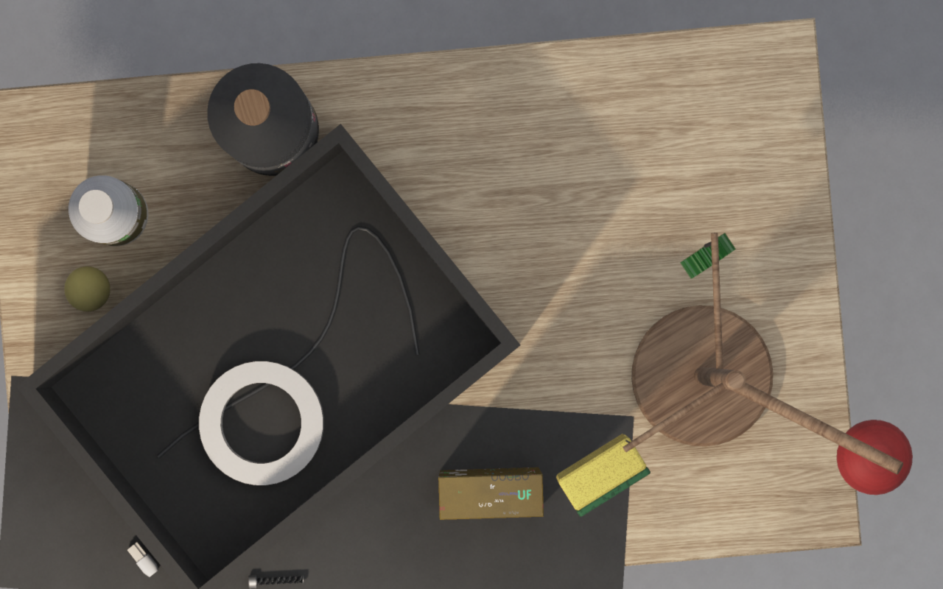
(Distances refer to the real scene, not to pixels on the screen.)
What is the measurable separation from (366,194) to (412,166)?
2.00 inches

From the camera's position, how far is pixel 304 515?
122.06 inches

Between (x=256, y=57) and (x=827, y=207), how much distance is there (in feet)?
3.38

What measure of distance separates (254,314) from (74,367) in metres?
0.18

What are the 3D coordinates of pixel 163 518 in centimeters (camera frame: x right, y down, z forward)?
(-29.1, 21.1, 321.7)

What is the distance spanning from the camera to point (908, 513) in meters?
4.04

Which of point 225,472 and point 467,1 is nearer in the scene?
point 225,472

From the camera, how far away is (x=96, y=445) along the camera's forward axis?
320.3 centimetres

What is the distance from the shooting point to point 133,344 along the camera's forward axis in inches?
126.74

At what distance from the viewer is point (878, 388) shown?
4040 millimetres

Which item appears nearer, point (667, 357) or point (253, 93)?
point (253, 93)

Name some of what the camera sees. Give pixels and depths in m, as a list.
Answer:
- box [491,493]: 3.049 m
- sponge [602,475]: 2.950 m

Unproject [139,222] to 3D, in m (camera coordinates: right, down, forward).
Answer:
(-0.307, -0.066, 3.157)

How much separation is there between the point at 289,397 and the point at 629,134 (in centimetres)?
40.6

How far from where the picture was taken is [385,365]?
321.9cm

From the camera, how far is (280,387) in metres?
3.19

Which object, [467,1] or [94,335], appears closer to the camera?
[94,335]

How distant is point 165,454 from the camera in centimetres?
321.8
